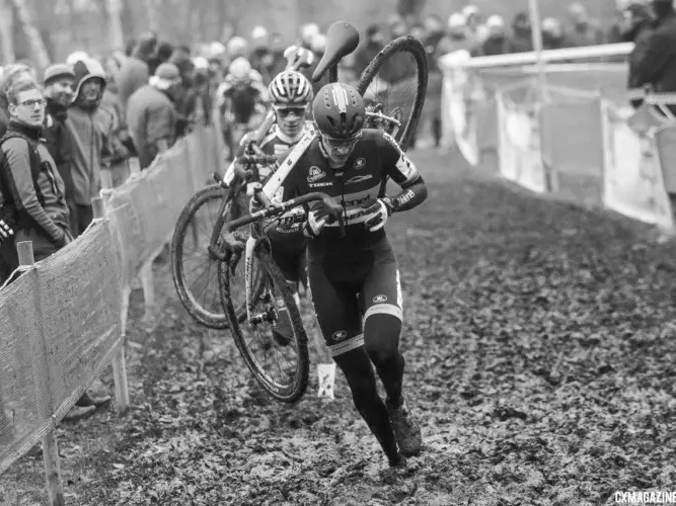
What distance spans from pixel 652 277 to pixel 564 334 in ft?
6.72

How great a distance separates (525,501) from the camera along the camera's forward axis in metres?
6.68

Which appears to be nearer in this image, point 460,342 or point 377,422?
point 377,422

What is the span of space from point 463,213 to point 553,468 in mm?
10640

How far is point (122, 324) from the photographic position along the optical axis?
9.05 metres

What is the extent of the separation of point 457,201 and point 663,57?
4.84m

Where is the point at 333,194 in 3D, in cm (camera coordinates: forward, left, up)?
(736, 2, 36)

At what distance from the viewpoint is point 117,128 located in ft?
41.0

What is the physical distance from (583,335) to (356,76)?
13.9 m

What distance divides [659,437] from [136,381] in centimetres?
432

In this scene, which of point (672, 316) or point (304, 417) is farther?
point (672, 316)

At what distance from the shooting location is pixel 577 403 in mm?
8395

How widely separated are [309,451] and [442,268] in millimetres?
6055

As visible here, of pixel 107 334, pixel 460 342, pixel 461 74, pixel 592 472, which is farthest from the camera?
pixel 461 74

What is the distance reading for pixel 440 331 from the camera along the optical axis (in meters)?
10.9

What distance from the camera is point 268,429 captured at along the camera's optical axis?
845 centimetres

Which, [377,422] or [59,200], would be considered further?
[59,200]

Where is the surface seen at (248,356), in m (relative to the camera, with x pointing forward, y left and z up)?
(8.77, 0.65, -0.76)

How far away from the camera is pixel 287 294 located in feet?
25.9

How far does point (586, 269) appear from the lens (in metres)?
12.7

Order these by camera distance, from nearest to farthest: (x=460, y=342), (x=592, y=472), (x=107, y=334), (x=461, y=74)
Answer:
(x=592, y=472), (x=107, y=334), (x=460, y=342), (x=461, y=74)

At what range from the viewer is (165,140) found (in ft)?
48.9

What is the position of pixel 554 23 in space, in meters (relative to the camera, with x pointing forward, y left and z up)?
(23.78, -4.27, 4.52)
